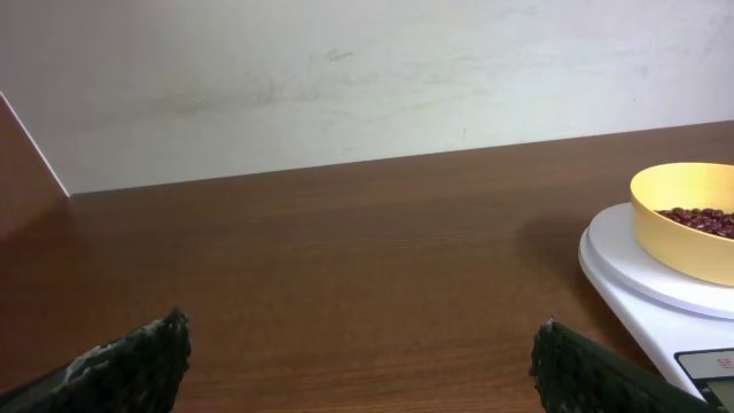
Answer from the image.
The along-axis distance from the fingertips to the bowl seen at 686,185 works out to 0.22 meters.
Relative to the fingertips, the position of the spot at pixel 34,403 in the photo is lower.
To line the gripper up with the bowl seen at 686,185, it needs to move 0.27 meters right.
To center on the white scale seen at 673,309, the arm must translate right.
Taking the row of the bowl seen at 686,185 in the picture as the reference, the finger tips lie below it.
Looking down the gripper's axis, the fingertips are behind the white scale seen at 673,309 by 0.14 meters.
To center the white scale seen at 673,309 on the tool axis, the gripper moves 0.22 meters right and 0.11 meters down.
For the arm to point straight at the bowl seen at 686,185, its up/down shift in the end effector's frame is 0.05 meters down.
